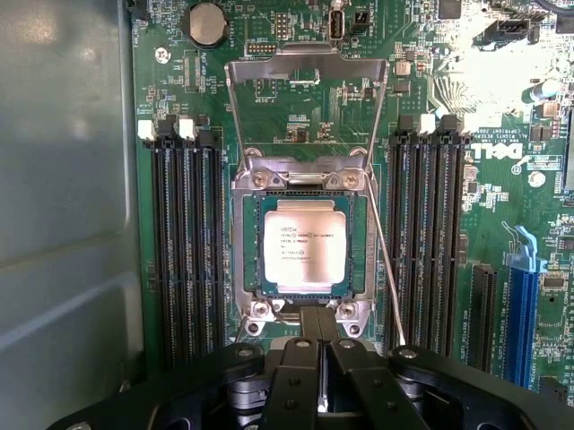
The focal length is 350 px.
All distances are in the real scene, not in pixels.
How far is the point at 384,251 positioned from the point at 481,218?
0.178ft

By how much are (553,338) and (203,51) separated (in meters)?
0.243

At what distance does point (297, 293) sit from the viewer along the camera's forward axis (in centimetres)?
18.6

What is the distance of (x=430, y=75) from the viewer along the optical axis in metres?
0.178

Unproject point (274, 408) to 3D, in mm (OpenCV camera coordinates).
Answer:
(-2, 40, 75)

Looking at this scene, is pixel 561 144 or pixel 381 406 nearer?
pixel 381 406

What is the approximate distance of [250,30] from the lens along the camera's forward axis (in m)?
0.179

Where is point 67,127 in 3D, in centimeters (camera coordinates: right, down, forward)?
(-8.6, -3.6, 13.7)

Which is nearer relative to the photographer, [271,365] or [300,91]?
[271,365]

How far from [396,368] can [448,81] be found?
14.6 cm

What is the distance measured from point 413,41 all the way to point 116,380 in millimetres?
231

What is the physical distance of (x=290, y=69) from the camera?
0.135 meters

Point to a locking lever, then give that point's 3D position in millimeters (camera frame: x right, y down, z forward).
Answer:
[389, 274], at (55, 29, 187)

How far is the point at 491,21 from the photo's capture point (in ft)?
0.570

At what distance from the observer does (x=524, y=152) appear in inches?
7.10

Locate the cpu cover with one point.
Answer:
(305, 67)

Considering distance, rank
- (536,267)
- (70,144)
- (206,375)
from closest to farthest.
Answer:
(206,375) → (70,144) → (536,267)

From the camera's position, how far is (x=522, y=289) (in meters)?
0.180

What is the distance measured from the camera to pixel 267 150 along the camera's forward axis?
0.609 feet
